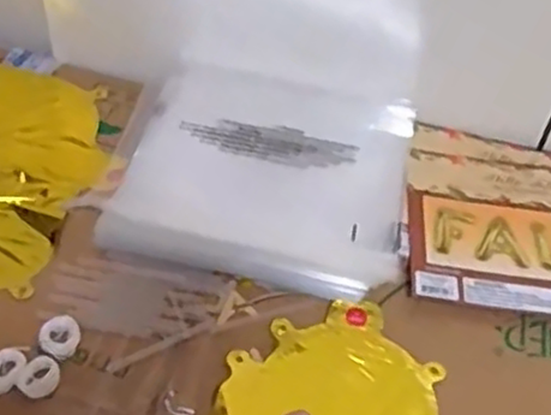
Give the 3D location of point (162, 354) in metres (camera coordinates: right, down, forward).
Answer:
(-0.077, 0.100, 0.521)

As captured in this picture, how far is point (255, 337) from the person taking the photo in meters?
0.533

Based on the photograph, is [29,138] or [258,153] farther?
[29,138]

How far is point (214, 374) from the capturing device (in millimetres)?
510

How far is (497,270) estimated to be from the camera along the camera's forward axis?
0.585 metres

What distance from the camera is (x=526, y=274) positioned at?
584 mm

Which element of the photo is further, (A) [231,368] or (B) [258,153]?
(B) [258,153]

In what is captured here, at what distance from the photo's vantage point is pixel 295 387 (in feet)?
1.663

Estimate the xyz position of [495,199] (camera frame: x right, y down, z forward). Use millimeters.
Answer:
(183, -7, 642)

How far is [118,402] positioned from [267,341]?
0.108 m

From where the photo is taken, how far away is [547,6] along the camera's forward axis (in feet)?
2.171

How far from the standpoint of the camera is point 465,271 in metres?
0.579

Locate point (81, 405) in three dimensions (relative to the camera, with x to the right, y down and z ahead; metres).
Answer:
(-0.125, 0.127, 0.490)

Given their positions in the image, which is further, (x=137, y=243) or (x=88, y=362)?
(x=137, y=243)

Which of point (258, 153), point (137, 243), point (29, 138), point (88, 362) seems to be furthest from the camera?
point (29, 138)

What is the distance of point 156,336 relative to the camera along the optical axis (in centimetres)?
53.0

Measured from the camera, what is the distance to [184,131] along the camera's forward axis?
2.102ft

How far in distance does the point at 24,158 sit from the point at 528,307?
0.457 m

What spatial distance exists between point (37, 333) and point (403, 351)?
9.89 inches

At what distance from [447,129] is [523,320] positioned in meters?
0.207

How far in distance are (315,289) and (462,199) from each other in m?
0.166

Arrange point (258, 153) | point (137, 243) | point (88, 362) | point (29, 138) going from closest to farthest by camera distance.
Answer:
point (88, 362) < point (137, 243) < point (258, 153) < point (29, 138)

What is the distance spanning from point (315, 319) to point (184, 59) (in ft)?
0.860
